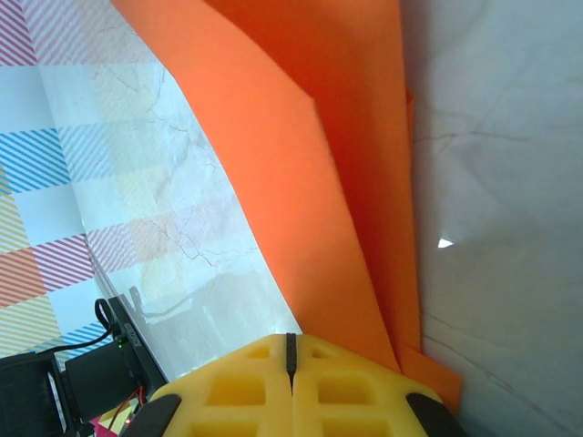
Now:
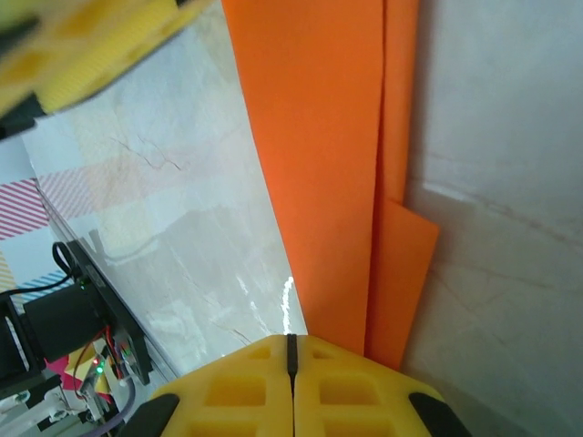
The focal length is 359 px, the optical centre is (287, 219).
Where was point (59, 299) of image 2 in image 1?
[98, 356]
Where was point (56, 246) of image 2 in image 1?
[99, 302]
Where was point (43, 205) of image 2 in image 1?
[89, 258]
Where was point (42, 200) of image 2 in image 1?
[89, 254]
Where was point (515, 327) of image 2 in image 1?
out of view
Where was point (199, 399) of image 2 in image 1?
on the gripper
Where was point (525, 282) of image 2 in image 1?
out of view
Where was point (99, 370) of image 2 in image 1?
hidden
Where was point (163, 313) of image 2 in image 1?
hidden
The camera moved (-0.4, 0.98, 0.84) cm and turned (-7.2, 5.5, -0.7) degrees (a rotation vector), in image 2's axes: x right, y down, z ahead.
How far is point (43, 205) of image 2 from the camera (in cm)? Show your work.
In image 1: (89, 258)
Lens distortion: small
Without the rotation = (89, 258) rotated by (7.2, -5.5, 0.7) degrees = (42, 211)
Shift in y = 211 - 205 = 6 px, too small to triangulate
Depth by eye: about 57.2 cm
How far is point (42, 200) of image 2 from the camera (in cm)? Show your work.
In image 1: (89, 254)
Lens distortion: small
Without the rotation = (89, 254) rotated by (7.2, -5.5, 0.7) degrees = (42, 207)
Shift in y = 207 - 200 = 7 px, too small to triangulate
Depth by eye: about 55.8 cm
